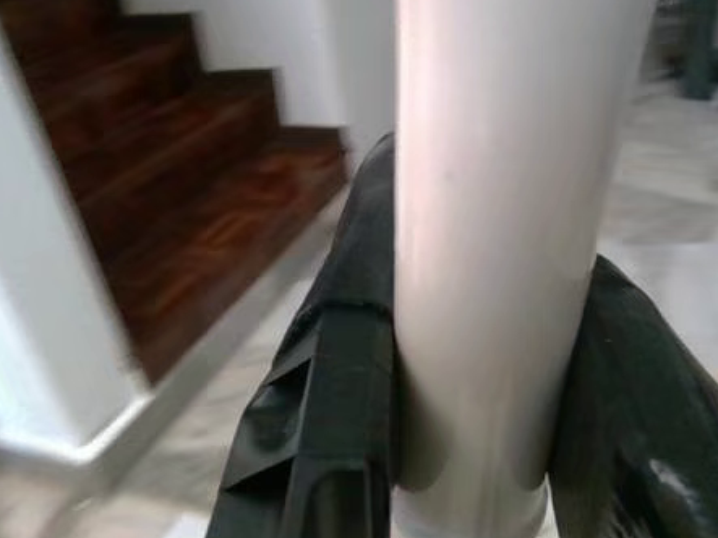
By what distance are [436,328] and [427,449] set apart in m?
0.019

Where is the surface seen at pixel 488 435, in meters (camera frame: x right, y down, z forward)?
(0.015, 0.019, 0.074)

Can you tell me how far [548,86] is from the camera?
0.060 m

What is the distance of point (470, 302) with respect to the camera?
0.064 meters

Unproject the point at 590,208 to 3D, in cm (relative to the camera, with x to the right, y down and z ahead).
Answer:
(2.2, -0.6, 6.0)

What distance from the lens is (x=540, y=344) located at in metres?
0.066

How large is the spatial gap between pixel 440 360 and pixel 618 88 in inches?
1.29

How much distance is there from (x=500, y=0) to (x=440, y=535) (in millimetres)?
68

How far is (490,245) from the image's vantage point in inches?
2.36

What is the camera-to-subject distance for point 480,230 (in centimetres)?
6.0

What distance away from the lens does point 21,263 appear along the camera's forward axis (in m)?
0.937

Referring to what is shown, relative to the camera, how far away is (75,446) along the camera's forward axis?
3.541 ft

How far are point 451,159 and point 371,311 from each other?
2.3 cm

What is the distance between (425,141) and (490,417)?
0.105 ft

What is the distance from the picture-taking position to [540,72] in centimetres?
6.0

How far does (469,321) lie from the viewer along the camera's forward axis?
2.56 inches

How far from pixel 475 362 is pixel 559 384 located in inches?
0.45

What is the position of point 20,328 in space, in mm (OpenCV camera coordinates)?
(-462, 79, 956)
